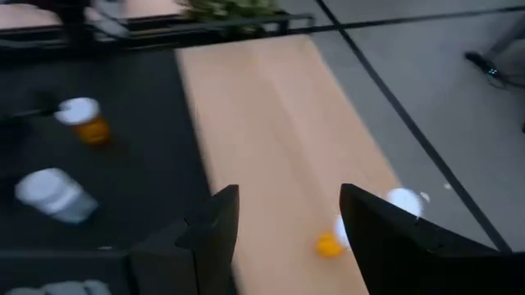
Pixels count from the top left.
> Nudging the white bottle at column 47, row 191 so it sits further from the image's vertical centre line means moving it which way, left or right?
left
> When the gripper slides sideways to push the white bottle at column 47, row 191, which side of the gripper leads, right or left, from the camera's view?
left
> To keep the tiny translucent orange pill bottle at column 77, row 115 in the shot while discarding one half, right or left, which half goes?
right
